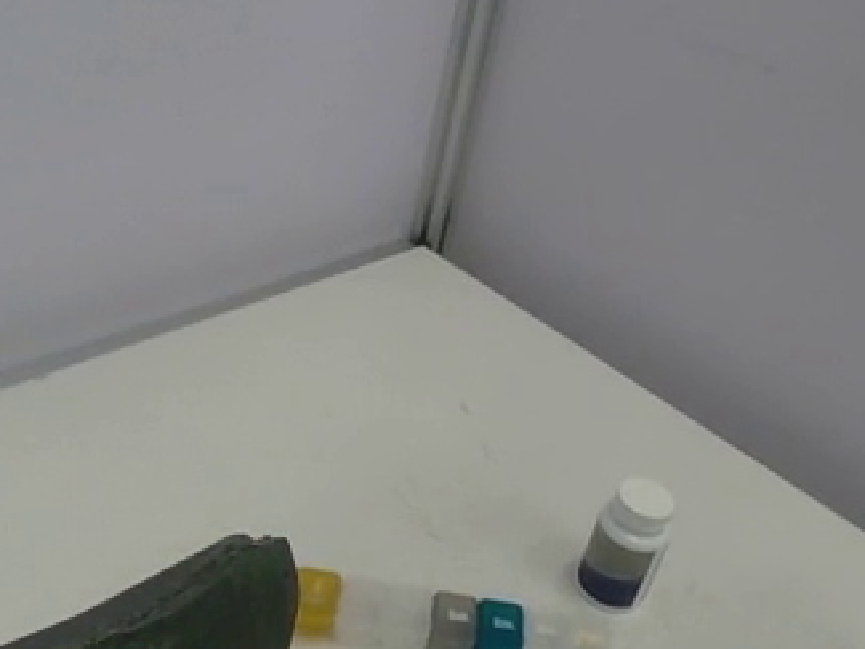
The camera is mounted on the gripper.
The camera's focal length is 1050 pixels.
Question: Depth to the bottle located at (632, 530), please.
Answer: 67.5 centimetres

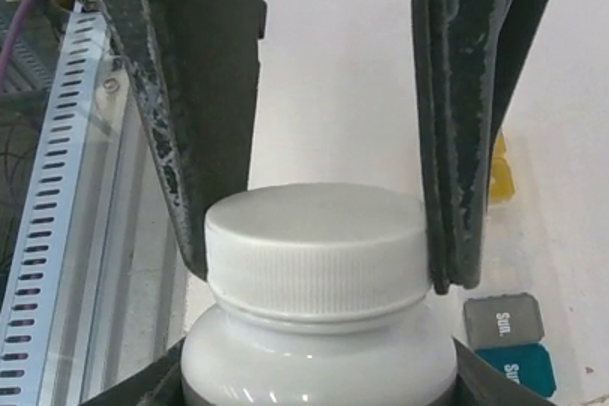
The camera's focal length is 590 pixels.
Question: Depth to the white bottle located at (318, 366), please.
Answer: 9.5 centimetres

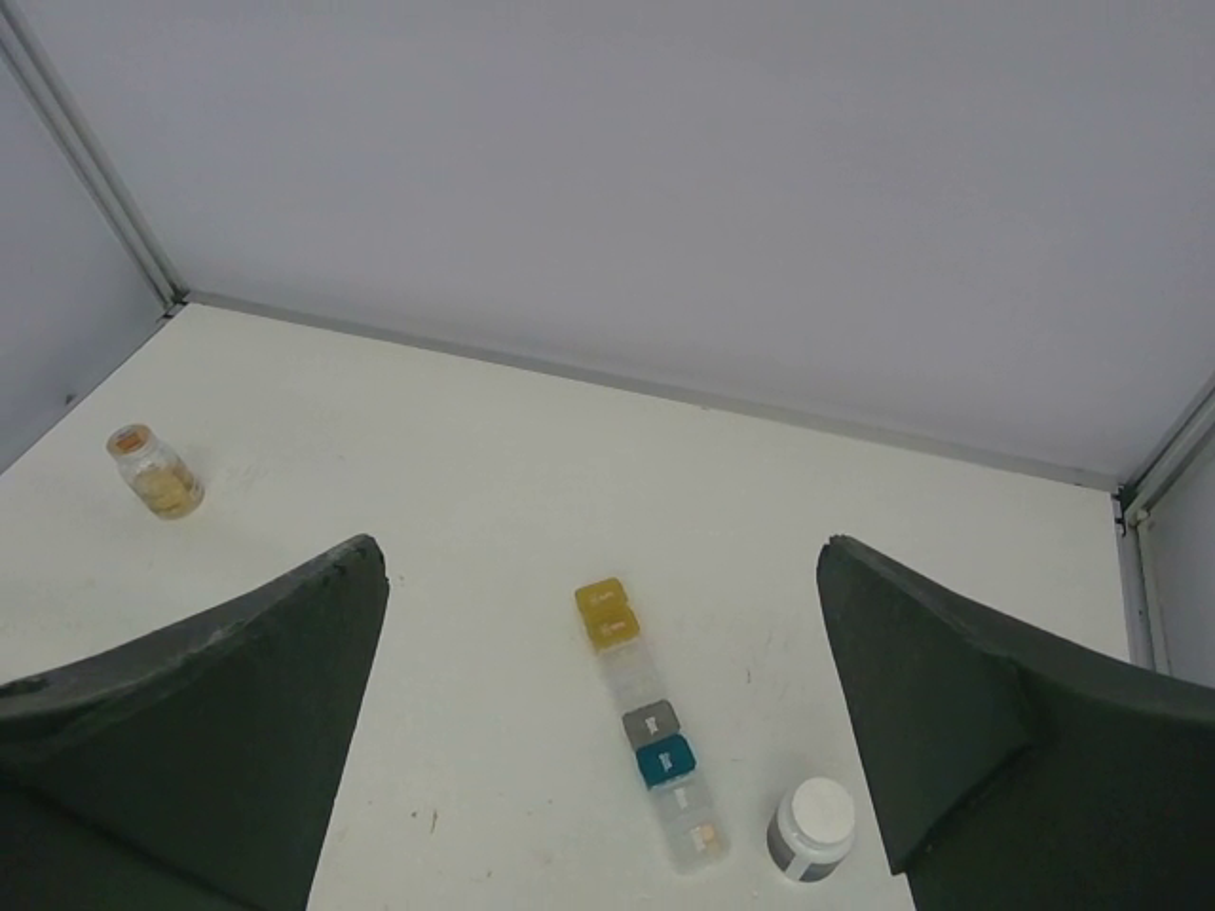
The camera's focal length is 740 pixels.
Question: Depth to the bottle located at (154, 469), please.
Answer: 69.4 centimetres

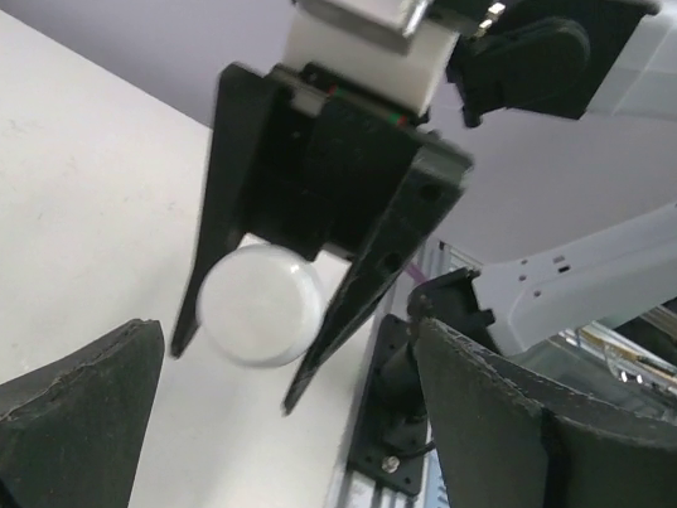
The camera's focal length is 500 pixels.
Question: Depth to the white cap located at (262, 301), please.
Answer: 17.3 centimetres

